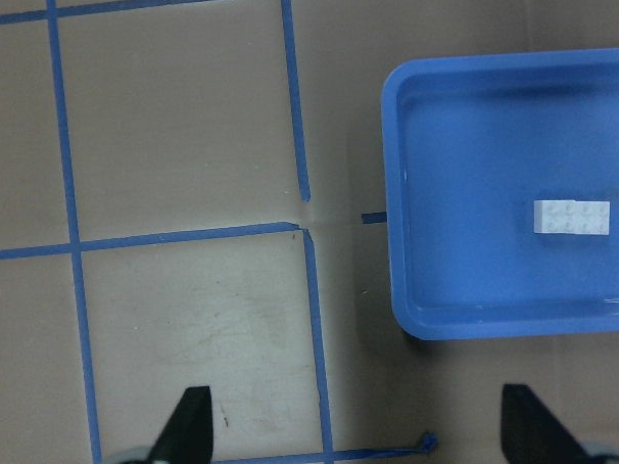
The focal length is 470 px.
* **the blue tray @ <390, 157> forward offset from fingertips along the gripper's axis:** 298 millimeters
* **L/R of the blue tray @ <390, 157> w.r.t. gripper:** right
* **Wrist-cam up/down from the tool axis toward the blue tray @ <390, 157>:** up
